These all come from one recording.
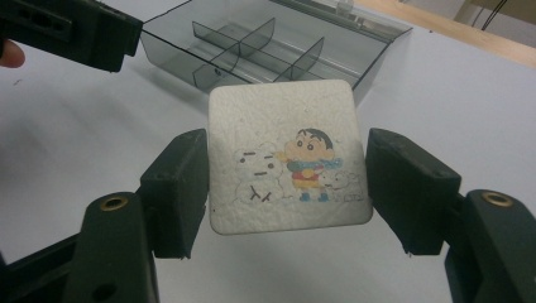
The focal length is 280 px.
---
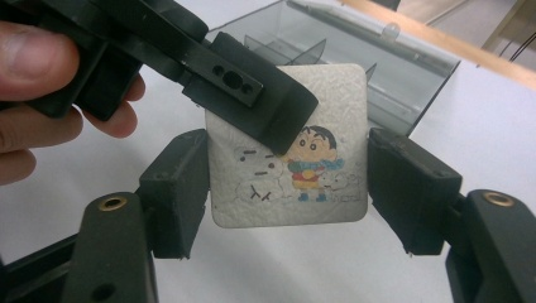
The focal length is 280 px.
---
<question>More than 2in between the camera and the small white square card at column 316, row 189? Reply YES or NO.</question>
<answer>YES</answer>
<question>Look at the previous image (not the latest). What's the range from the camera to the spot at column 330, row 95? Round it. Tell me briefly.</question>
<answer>Roughly 4in.</answer>
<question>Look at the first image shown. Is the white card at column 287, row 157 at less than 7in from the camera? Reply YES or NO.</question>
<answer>YES</answer>
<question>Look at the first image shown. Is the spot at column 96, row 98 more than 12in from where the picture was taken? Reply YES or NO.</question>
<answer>NO</answer>
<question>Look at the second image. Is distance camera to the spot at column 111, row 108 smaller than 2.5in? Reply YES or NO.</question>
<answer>NO</answer>
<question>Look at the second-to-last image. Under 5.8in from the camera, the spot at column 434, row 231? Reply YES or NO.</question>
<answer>YES</answer>
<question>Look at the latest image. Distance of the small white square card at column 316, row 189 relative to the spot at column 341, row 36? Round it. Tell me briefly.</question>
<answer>9in</answer>
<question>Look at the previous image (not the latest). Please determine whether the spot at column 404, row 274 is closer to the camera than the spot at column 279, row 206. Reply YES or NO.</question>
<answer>NO</answer>
